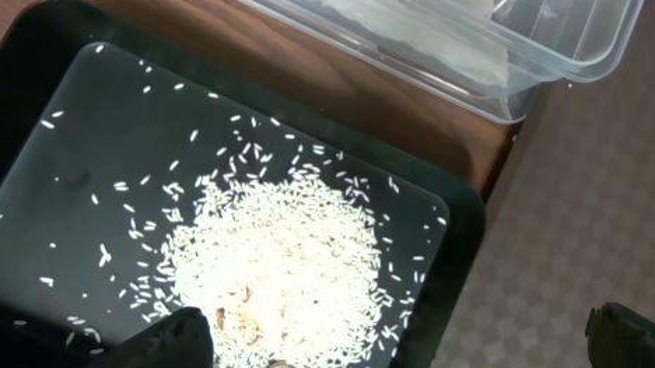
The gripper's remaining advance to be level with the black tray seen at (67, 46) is 194 millimetres.
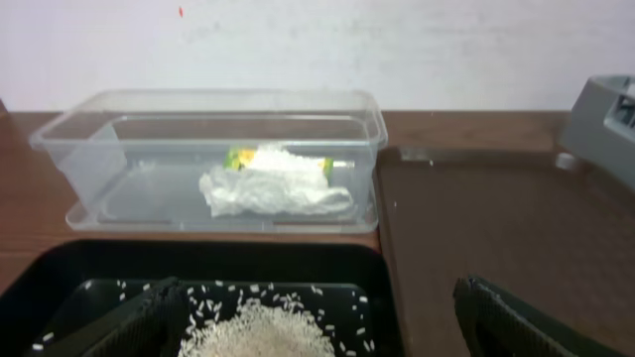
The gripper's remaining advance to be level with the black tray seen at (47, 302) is 109 millimetres.
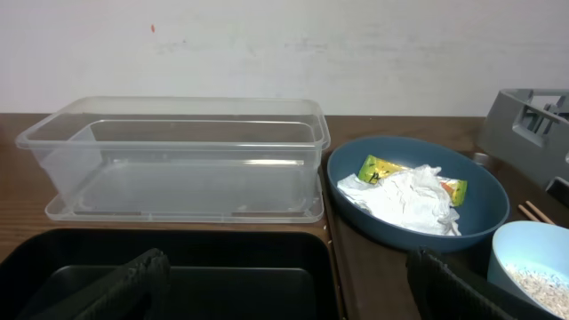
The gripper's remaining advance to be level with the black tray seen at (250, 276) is 129 millimetres.
